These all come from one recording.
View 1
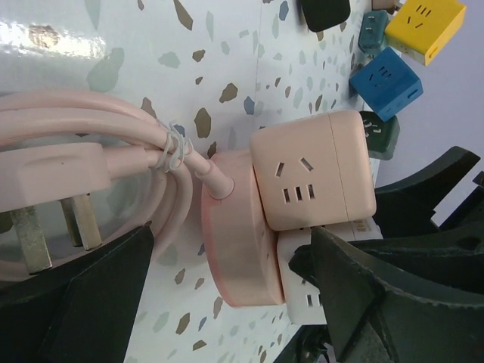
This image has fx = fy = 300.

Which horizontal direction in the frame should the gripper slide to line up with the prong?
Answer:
left
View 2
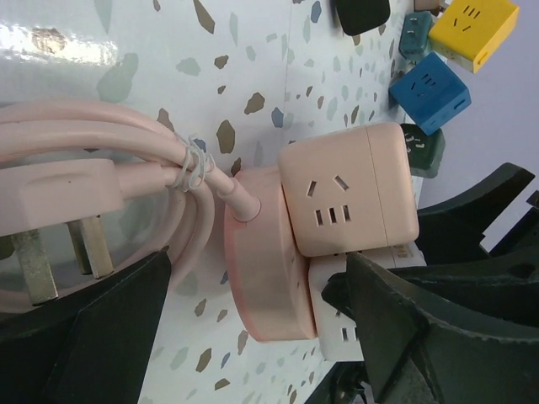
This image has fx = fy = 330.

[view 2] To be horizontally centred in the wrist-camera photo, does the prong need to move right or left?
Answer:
right
